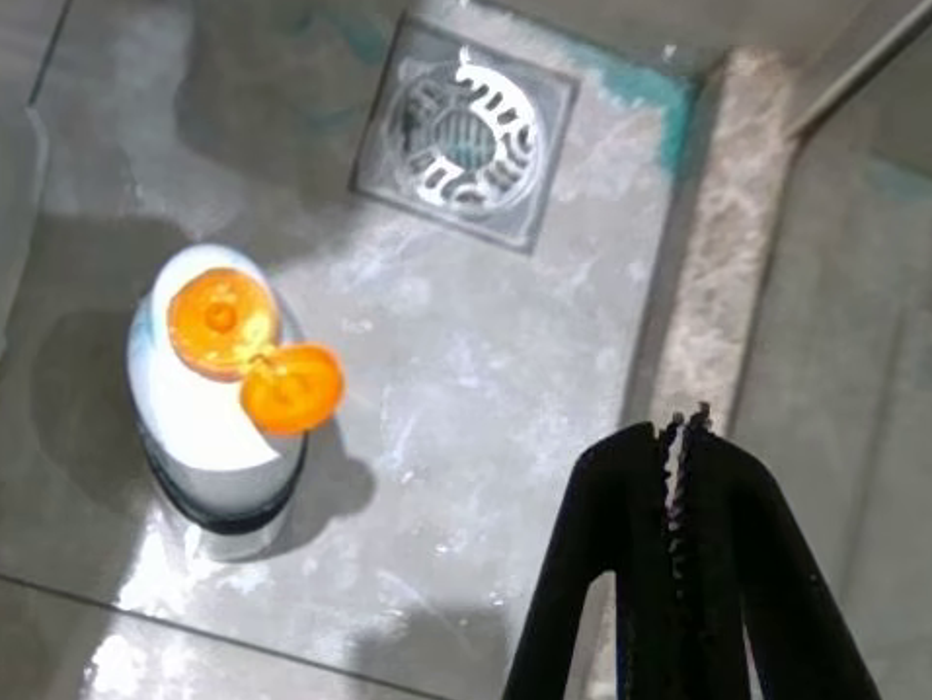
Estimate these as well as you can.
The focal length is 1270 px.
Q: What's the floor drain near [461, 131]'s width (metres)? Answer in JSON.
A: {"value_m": 0.103}
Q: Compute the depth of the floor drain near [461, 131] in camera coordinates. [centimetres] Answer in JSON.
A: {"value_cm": 68.5}
